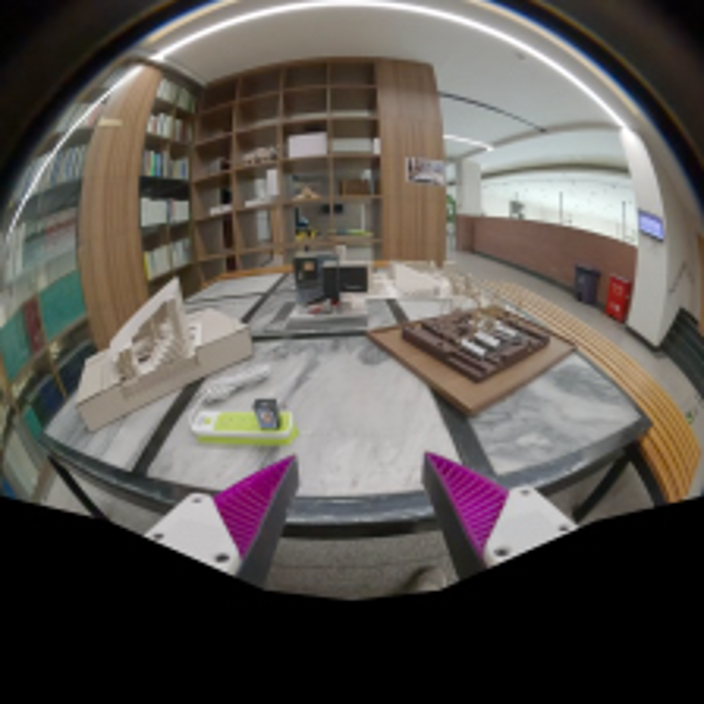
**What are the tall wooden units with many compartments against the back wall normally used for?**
They are normally used for storing and displaying books and other items.

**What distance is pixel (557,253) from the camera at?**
3.89 meters

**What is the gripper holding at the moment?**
The gripper isn't holding anything; its jaws are open and empty.

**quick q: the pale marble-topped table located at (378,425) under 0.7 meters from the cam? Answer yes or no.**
Yes

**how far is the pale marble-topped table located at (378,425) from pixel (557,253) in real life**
5.55 meters

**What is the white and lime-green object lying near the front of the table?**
It looks like a power strip with a white cord.

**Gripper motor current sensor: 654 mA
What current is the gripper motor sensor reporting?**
The gripper motor sensor is reporting 654 mA.

